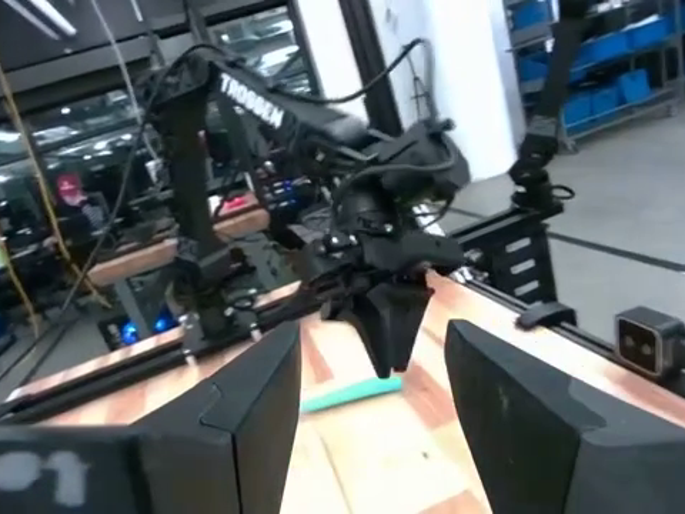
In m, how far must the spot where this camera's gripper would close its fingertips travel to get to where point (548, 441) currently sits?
0.05

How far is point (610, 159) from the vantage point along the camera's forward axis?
445.8cm

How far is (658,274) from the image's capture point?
2.28 m

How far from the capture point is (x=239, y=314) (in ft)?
2.48

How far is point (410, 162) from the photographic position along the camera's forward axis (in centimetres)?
42.9

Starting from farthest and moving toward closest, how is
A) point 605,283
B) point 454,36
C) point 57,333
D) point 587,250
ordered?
point 454,36
point 57,333
point 587,250
point 605,283

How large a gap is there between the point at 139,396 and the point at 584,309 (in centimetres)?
210.0

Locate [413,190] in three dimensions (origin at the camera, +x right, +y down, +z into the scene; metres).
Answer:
(0.066, -0.062, 0.435)

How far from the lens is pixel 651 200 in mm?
3190

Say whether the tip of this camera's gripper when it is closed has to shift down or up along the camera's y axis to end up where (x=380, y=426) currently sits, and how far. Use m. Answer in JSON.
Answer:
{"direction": "down", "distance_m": 0.142}

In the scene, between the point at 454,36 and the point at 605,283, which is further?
the point at 454,36

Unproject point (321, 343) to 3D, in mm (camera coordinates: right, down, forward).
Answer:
(-29, 121, 647)

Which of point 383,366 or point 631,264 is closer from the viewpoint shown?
point 383,366

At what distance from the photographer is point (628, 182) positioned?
145.05 inches

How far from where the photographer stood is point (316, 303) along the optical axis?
75.7 cm

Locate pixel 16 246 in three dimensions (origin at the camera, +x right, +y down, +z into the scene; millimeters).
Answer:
(-2804, -92, 3898)

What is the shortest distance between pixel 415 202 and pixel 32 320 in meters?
4.65

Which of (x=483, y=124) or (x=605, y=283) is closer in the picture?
(x=605, y=283)

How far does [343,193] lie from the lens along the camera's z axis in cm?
45.3

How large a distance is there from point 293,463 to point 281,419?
0.39m

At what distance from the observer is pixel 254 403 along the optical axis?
0.219 ft

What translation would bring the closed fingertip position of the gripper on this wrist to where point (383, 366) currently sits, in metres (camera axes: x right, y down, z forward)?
(0.029, 0.082, 0.325)

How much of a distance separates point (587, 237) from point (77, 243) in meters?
3.88

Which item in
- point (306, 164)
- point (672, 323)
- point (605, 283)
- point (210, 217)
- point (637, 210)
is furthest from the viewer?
point (637, 210)

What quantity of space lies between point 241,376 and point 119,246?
2.32 meters

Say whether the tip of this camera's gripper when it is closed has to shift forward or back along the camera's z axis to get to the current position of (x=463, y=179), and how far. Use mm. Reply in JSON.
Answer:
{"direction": "forward", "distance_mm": 328}

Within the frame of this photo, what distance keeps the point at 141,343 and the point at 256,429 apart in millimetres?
891
